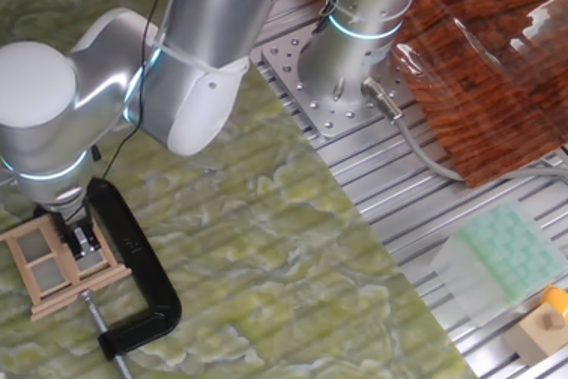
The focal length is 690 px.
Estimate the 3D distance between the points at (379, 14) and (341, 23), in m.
0.065
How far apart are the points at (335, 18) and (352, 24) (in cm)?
3.3
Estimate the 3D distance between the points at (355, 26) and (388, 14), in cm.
5.3
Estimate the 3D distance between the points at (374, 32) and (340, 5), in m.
0.069
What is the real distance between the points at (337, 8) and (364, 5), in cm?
5.5
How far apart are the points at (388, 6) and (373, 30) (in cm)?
5.2
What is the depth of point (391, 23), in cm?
106.5
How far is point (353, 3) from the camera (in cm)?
103.8
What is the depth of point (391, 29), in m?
1.082
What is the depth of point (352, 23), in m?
1.069
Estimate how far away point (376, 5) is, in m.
1.023
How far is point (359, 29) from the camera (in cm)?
107.3
